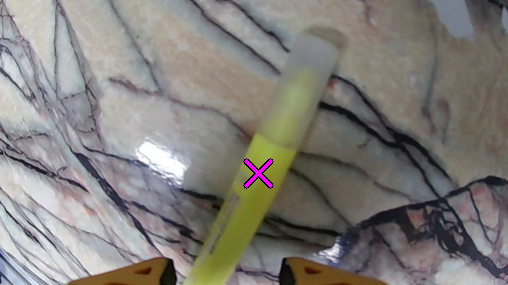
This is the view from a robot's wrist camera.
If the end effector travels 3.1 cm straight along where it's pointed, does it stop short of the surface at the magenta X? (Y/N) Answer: N
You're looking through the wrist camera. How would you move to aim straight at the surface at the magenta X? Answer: Right 0.7 cm; up 2.1 cm
